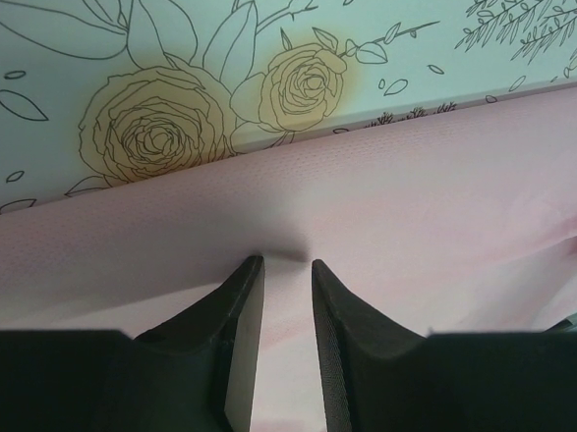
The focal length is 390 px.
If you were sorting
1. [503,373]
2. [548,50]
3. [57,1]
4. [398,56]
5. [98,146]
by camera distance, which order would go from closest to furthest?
[503,373], [57,1], [98,146], [398,56], [548,50]

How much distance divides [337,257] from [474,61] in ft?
0.286

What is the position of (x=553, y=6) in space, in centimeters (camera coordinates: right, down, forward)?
(8.9, -7.0, 12.8)

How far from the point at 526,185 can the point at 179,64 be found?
6.75 inches

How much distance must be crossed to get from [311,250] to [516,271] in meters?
0.208

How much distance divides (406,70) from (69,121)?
9.5 cm

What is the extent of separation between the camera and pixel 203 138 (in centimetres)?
10.5

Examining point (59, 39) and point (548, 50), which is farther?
point (548, 50)

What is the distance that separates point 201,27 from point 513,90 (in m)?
0.123

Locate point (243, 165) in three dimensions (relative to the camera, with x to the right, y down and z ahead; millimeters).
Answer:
(-13, -15, 114)

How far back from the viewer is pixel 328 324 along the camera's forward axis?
82 mm

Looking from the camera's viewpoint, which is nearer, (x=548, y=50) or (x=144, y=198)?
(x=144, y=198)

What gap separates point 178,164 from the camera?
0.107 m

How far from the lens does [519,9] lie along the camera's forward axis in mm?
122

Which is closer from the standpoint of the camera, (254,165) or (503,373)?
(503,373)

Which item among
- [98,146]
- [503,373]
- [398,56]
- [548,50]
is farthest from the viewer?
[548,50]

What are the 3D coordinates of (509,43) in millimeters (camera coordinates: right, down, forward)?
(75, -59, 130)

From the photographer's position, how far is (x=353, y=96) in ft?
0.385

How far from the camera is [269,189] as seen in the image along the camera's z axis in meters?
0.122

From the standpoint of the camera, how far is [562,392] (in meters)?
0.030

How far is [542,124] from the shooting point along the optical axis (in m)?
0.167

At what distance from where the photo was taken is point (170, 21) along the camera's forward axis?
83mm

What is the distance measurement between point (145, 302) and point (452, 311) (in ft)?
0.728
